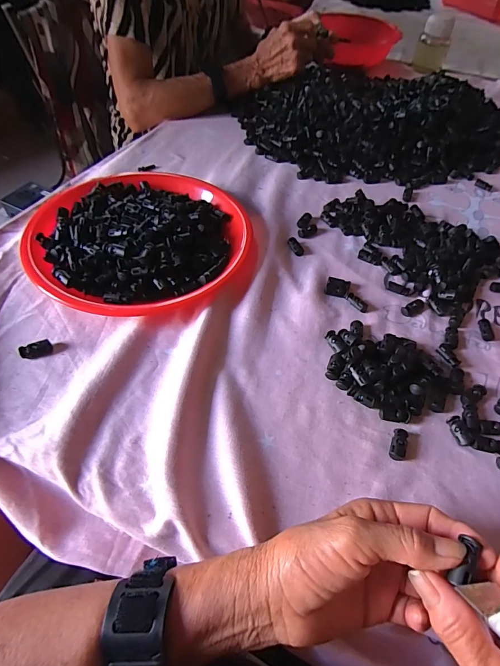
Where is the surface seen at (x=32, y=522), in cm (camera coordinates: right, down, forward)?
(-17.7, 15.5, 29.8)

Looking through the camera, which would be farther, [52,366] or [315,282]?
[315,282]

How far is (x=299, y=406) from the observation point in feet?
1.11

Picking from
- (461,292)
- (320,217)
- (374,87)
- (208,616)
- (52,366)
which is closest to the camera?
(208,616)

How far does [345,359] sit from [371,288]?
12.0cm

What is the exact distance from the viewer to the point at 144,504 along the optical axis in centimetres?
28.3

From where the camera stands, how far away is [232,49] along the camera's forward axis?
0.86m

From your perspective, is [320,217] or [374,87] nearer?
[320,217]

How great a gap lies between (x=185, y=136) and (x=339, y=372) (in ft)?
1.65

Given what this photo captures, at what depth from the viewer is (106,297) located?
1.279 ft

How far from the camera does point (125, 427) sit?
0.32m

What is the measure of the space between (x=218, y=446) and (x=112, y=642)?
143 mm

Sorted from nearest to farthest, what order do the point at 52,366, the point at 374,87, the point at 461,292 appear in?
the point at 52,366 → the point at 461,292 → the point at 374,87

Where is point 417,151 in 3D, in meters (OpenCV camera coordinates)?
(0.276, -0.297, 0.588)

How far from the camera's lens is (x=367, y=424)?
1.078 ft

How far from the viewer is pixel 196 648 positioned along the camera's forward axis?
203mm

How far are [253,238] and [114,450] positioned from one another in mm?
290

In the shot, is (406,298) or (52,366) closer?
(52,366)

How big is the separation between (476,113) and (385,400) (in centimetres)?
61.5

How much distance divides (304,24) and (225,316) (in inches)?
22.51

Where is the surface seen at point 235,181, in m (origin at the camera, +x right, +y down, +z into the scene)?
(-0.021, -0.226, 0.551)

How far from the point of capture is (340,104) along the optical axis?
1.955 feet

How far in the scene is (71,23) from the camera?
2.612 feet
